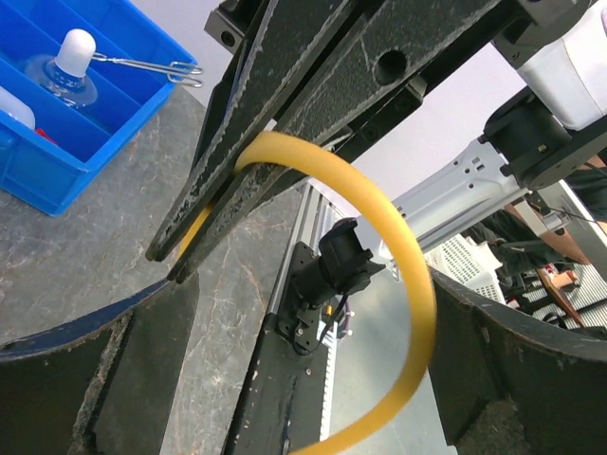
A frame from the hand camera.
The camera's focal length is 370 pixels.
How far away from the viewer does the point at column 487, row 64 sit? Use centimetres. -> I'd say 64.8 centimetres.
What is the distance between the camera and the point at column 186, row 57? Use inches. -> Somewhere near 22.7 inches.
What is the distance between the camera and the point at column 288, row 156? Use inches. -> Approximately 3.6 inches.
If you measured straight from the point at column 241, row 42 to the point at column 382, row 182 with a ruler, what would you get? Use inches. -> Around 27.3 inches, point to point.
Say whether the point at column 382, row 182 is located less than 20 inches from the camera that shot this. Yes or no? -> No.
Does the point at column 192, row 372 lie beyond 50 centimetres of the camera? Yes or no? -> No.
